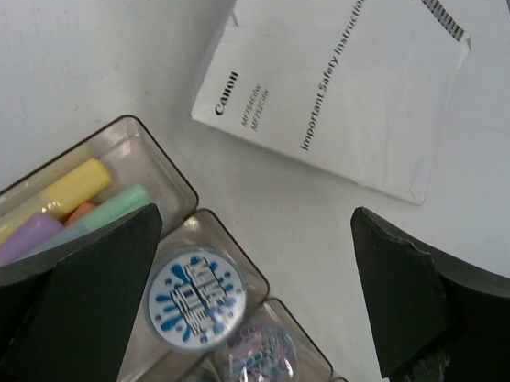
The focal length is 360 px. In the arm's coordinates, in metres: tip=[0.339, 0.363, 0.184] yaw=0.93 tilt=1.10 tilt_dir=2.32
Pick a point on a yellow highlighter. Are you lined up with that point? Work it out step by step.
Yellow highlighter: at (89, 179)
Spot straight below the gripper: (208, 224)
Gap right in the image ≈ -0.083 m
Gap up in the image ≈ 0.032 m
Image right, in the arm's axes = (cos(yaw), sin(yaw)) = (cos(0.93), sin(0.93)) = (0.598, 0.802)
Image up, in the arm's axes = (-sin(yaw), cos(yaw)) = (-0.802, 0.598)
Move = gap right * image right + gap up * image up = -0.083 * (0.598, 0.802) + 0.032 * (-0.802, 0.598) = (-0.075, -0.047) m
Goal = tip + move = (0.339, 0.363) + (-0.075, -0.047) = (0.264, 0.316) m
Length of the move = sqrt((-0.075)^2 + (-0.047)^2) = 0.089 m
Lined up (within 0.02 m)? 0.089 >= 0.02, so no
